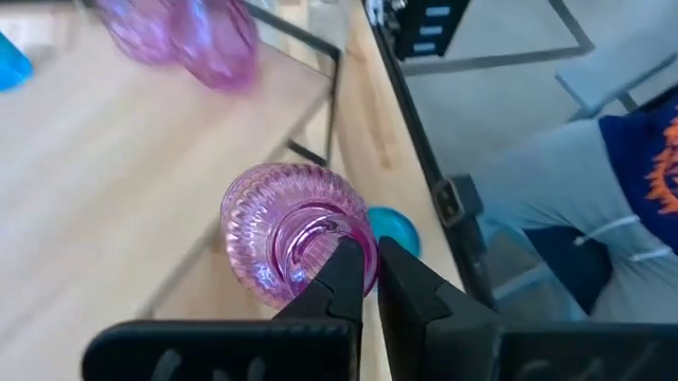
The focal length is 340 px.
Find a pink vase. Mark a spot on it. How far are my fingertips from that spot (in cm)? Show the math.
Where the fingertips would meet: pixel (373, 253), depth ≈ 11.0 cm
Pink vase: pixel (215, 36), depth ≈ 23.5 cm
Forward = object depth − fingertip depth = 23.5 − 11.0 = 12.5 cm
Right of the fingertips ≈ -9.7 cm
Down from the fingertips ≈ -12.7 cm
Distance = √(forward² + right² + down²) = √(12.5² + (-9.7)² + (-12.7)²) = 20.3 cm
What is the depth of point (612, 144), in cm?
64.3
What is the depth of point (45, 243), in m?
0.214
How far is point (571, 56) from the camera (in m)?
1.758
